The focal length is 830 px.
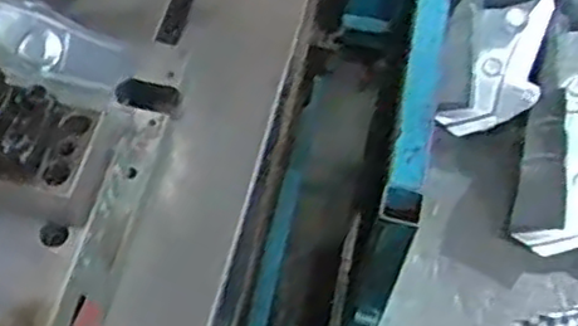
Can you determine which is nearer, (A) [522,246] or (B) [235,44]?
(B) [235,44]

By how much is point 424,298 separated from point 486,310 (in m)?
0.09

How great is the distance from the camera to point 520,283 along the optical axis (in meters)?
1.19

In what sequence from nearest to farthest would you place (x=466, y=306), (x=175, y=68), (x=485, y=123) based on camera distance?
(x=175, y=68) < (x=466, y=306) < (x=485, y=123)

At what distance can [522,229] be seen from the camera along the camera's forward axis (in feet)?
3.94

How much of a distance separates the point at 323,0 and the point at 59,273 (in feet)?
1.67

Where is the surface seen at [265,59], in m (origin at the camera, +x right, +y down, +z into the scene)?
(-0.027, -0.119, 0.959)

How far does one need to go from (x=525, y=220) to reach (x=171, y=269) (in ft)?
2.10

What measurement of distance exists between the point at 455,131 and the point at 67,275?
872mm

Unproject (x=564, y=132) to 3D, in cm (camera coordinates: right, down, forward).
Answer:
(37.3, -4.1, 114.7)

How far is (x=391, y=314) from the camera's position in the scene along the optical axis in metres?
1.17

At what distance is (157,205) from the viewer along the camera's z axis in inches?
28.64

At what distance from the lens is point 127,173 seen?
70.6 cm

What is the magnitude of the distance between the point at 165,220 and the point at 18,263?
203 millimetres

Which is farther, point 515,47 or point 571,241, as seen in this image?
point 515,47

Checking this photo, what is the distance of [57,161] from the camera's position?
528 mm

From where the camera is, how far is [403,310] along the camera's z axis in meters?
1.17

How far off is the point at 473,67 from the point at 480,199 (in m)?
0.21

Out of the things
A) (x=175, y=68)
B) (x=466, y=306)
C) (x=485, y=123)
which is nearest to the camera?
(x=175, y=68)

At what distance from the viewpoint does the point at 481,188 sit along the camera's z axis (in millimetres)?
1277

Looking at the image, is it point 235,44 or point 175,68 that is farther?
point 235,44

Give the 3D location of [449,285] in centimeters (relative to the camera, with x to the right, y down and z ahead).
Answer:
(22.8, 17.4, 118.8)

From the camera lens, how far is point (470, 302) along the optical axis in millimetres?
1176
